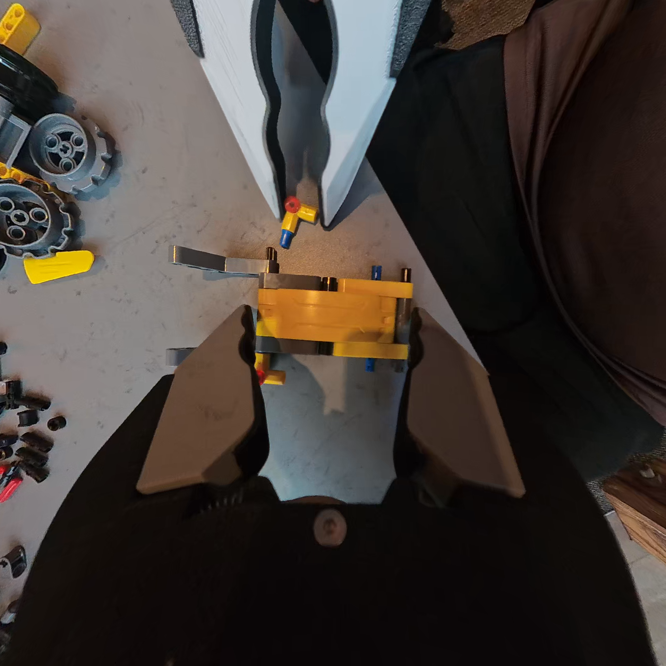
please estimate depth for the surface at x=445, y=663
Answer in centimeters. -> The surface at x=445, y=663 has a depth from the camera of 3.7 centimeters.
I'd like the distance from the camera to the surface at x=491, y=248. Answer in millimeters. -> The surface at x=491, y=248 lies at roughly 238 millimeters from the camera.
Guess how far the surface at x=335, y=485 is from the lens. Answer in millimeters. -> The surface at x=335, y=485 lies at roughly 159 millimeters from the camera.
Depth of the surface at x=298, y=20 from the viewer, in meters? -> The camera sees the surface at x=298, y=20 at a depth of 0.153 meters.
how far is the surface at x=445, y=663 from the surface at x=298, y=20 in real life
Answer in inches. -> Measured in 3D, the distance from the surface at x=298, y=20 to the surface at x=445, y=663 is 9.7 inches.
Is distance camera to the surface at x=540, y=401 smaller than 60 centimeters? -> Yes.
